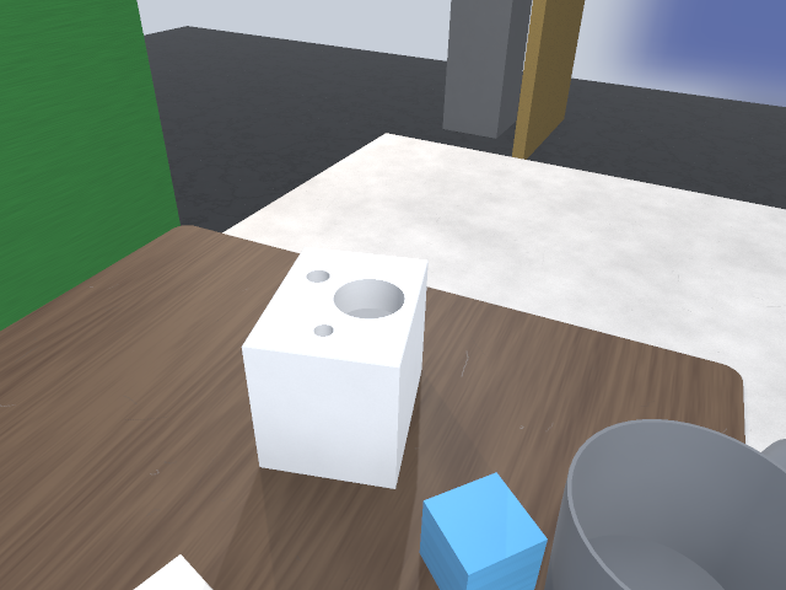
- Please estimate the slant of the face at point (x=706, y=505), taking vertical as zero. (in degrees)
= 2
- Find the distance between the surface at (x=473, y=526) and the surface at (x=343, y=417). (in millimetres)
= 63
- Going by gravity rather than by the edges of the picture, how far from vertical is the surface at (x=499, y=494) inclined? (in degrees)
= 90
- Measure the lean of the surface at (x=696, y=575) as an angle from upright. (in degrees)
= 90
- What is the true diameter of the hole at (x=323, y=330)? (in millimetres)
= 8
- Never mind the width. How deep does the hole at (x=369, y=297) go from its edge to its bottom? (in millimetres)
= 15
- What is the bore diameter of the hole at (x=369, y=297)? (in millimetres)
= 30
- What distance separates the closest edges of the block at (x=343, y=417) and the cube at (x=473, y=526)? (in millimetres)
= 30
